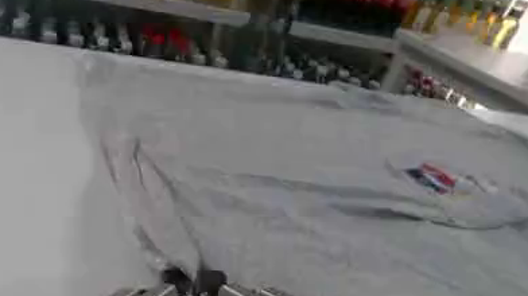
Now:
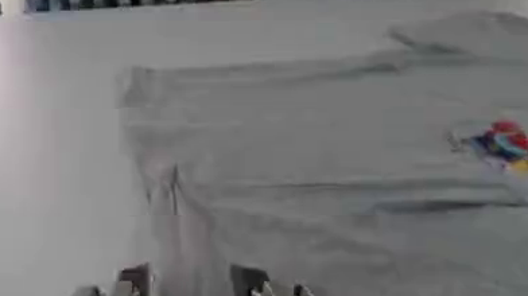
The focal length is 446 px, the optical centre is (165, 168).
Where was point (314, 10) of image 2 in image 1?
[282, 96]
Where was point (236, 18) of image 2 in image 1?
[186, 87]
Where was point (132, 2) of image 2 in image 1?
[58, 38]
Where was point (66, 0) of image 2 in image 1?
out of view
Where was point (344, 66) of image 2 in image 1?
[335, 190]
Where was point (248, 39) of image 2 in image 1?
[202, 122]
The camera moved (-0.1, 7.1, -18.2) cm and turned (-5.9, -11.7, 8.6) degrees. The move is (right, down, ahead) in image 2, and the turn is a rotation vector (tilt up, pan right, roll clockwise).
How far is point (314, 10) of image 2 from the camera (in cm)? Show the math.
In image 1: (282, 96)
Lens distortion: small
Corrected for the turn = (282, 96) rotated by (5.9, 11.7, -8.6) degrees = (373, 14)
Parallax in x = 373 - 314 = 59 px
Pixels from centre = 373 - 165 = 208 px
Depth = (focal length * move right - pixels from centre * move ahead) / parallax = (446 * (-0.1) - 208 * (-18.2)) / 59 = (-44.6 - (-3785.6)) / 59 = 3741 / 59 = 63.4 cm
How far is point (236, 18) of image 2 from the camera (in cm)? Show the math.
In image 1: (186, 87)
Lens distortion: small
Corrected for the turn = (186, 87) rotated by (5.9, 11.7, -8.6) degrees = (264, 26)
Parallax in x = 264 - 236 = 28 px
Pixels from centre = 264 - 165 = 99 px
Depth = (focal length * move right - pixels from centre * move ahead) / parallax = (446 * (-0.1) - 99 * (-18.2)) / 28 = (-44.6 - (-1801.8)) / 28 = 1757.2 / 28 = 62.8 cm
